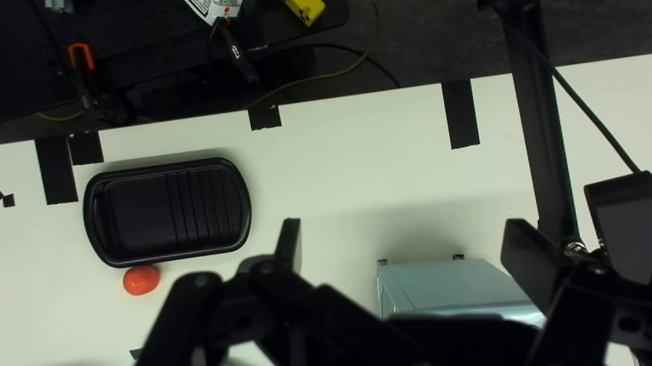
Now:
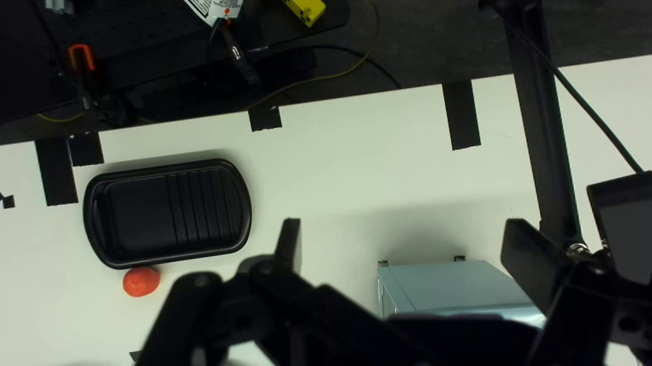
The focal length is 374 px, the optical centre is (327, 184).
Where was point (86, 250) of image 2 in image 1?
[86, 249]
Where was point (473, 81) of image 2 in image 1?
[473, 80]
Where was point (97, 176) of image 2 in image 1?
[97, 175]
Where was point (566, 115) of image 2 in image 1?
[563, 114]
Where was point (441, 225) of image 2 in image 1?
[440, 224]
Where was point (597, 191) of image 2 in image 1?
[595, 191]
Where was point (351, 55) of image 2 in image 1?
[351, 54]
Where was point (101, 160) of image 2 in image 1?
[100, 159]
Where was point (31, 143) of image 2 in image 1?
[31, 142]
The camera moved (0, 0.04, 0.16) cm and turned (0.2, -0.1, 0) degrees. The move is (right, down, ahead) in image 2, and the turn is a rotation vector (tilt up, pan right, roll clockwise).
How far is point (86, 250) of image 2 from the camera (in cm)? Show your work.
Same point in image 1: (86, 249)
Lens distortion: small
Without the rotation = (86, 249) rotated by (-0.2, 0.1, 0) degrees = (87, 250)
Disparity in x = 87 − 86 = 1 px, too small to triangulate
Depth ≈ 61.7 cm
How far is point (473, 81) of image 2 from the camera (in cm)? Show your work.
Same point in image 1: (473, 80)
Lens distortion: small
Without the rotation = (473, 80) rotated by (-0.2, 0.1, 0) degrees = (474, 81)
Disparity in x = 474 − 473 = 1 px, too small to triangulate
Depth ≈ 62.8 cm
